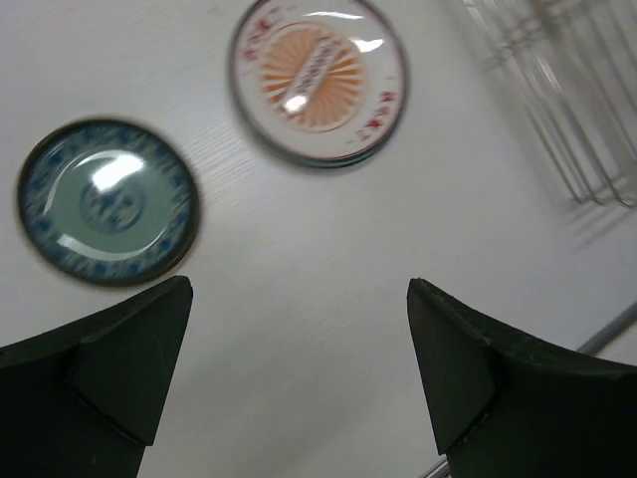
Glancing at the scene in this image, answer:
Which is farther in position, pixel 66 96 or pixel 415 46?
pixel 415 46

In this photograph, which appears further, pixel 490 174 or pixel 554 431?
pixel 490 174

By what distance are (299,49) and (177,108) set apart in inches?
5.25

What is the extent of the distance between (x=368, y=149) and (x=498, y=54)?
0.696ft

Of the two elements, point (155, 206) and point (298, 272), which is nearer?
point (155, 206)

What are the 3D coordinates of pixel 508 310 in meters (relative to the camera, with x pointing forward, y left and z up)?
(0.442, -0.225, -0.077)

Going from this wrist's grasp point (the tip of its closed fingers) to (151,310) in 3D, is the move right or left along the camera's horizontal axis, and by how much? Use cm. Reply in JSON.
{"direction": "left", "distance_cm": 4.3}

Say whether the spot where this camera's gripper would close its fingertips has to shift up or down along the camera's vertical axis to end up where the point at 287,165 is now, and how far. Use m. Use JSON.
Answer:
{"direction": "up", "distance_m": 0.095}

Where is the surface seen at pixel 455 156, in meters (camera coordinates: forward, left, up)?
(0.435, -0.161, 0.096)

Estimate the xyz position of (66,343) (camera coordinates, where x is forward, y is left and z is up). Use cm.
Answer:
(8.4, 5.3, -2.2)

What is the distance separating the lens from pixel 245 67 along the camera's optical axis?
36.9cm

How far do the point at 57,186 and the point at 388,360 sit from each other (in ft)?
1.189

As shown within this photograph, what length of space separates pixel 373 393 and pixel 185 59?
39.0cm

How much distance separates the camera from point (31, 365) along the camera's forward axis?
6.9 centimetres

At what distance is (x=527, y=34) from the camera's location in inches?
17.93

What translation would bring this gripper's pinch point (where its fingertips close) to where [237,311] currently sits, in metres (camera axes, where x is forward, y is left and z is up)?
(0.236, 0.067, -0.051)

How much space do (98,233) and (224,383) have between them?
0.608ft

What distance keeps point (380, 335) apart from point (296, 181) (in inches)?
7.22

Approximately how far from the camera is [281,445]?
39.1cm

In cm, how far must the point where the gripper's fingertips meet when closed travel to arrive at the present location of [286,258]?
24.7

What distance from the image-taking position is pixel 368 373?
1.345 ft

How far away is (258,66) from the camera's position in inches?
14.78

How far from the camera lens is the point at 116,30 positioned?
1.216 ft

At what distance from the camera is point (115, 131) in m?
0.353

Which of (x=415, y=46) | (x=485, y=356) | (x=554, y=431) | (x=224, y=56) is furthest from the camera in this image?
(x=415, y=46)

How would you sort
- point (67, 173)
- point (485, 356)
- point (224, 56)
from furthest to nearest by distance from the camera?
point (224, 56) > point (67, 173) > point (485, 356)

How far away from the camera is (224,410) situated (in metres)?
0.382
